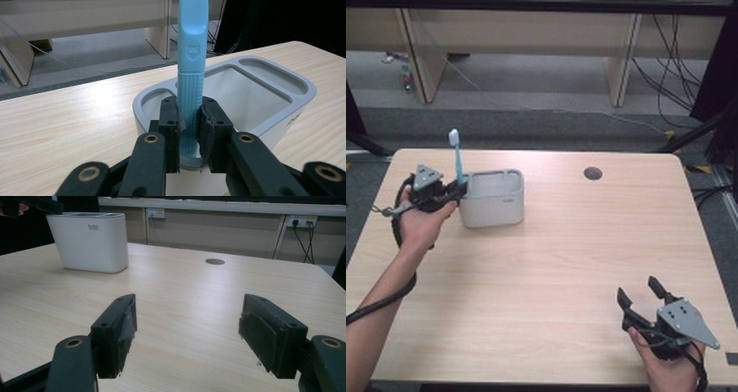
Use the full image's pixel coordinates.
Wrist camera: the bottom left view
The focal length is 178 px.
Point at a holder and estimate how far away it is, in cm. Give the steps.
Position in the image: (91, 242)
Endpoints: (55, 242), (126, 242)
Span in pixels = 126 - 55 = 71 px
Physical span ~ 14.8 cm
Distance from the camera = focal length * physical span / span in pixels = 178 * 14.8 / 71 = 37.1 cm
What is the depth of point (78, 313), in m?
0.25
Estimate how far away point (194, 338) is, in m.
0.22
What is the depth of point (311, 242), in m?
1.33
